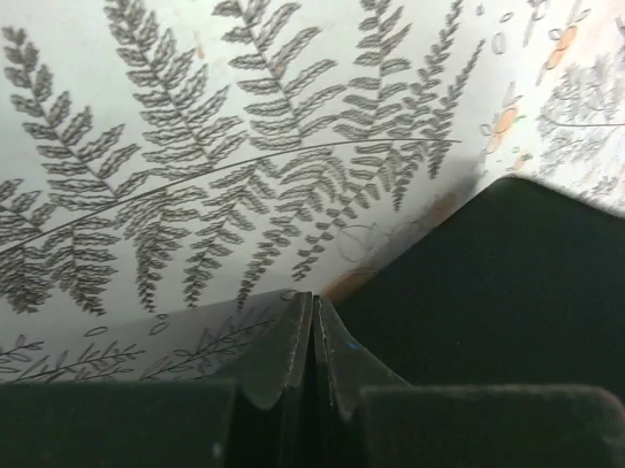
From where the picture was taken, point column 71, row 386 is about 1.3 inches away.
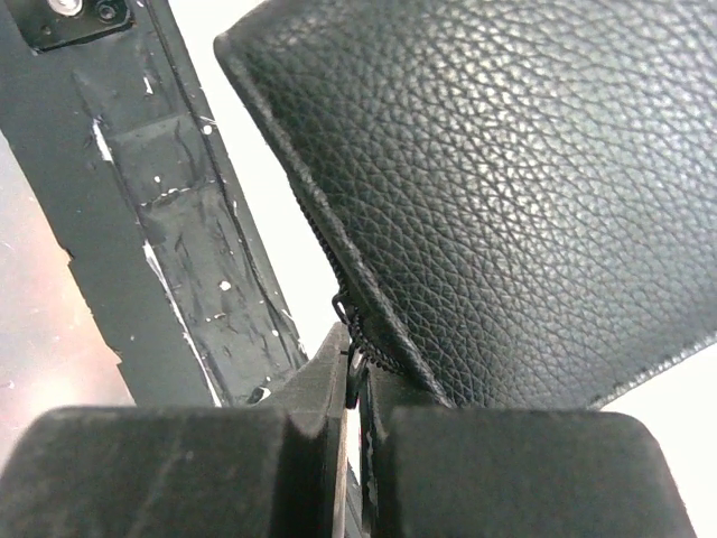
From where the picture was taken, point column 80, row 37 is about 11.4 inches away.
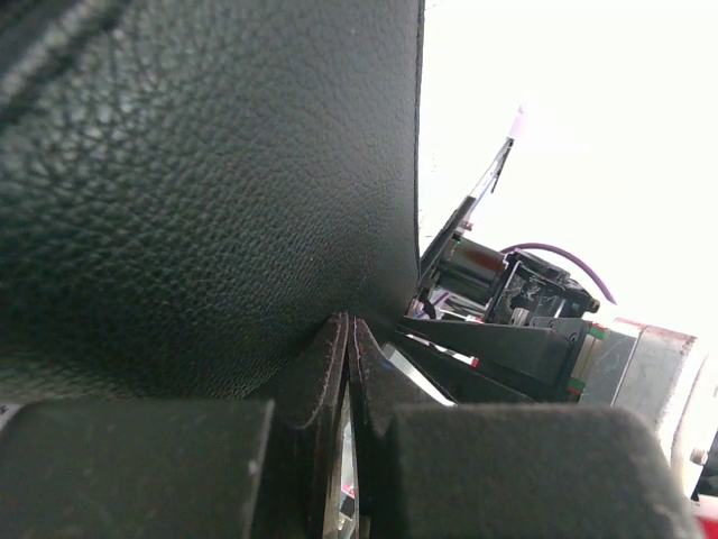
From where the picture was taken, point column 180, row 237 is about 2.9 inches away.
